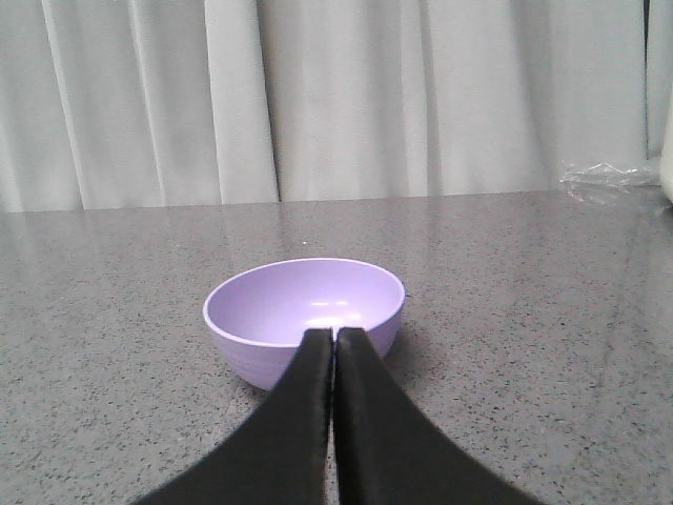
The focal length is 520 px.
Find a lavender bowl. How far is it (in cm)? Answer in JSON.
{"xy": [258, 315], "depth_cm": 38.4}
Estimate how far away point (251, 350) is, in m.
0.289
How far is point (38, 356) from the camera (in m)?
0.408
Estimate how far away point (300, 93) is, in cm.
79.4
